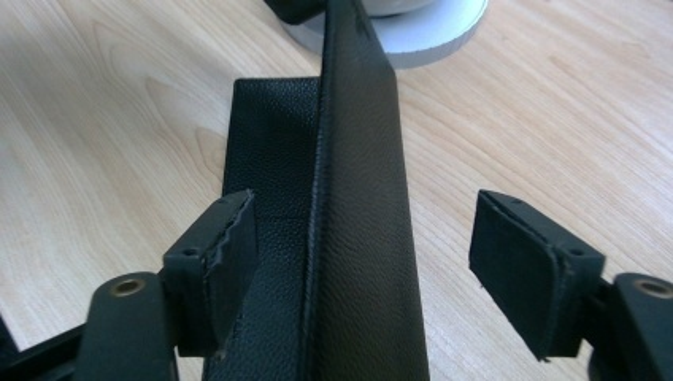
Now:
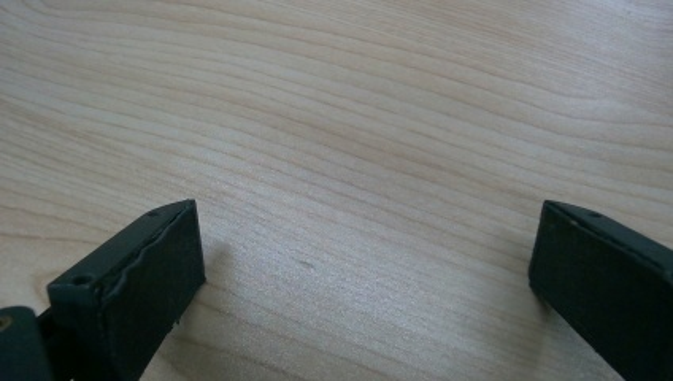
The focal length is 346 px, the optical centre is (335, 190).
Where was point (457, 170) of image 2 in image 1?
hidden
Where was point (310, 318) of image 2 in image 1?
[474, 362]
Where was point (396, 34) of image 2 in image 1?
[571, 198]
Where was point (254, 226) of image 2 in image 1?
[454, 296]
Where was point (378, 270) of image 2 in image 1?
[517, 353]
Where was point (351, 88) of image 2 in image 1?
hidden
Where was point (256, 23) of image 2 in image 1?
[480, 153]
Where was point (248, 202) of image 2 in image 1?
[453, 280]
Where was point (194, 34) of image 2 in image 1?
[439, 146]
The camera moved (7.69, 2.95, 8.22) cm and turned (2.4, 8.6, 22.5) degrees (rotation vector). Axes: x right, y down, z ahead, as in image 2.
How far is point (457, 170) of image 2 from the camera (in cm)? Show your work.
Match in image 1: hidden, so can't triangulate
Estimated depth: about 11.1 cm
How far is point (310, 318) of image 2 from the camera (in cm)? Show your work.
Match in image 1: (474, 362)
Lens distortion: small
Without the rotation = (474, 362) rotated by (-2.4, -8.6, -22.5) degrees = (474, 315)
Parallax in x = 474 - 310 = 164 px
Pixels from centre = 474 - 335 = 139 px
Depth = (focal length * move right - pixels from centre * move ahead) / parallax = (346 * 7.69 - 139 * 8.22) / 164 = (2660.74 - 1142.58) / 164 = 1518.16 / 164 = 9.3 cm
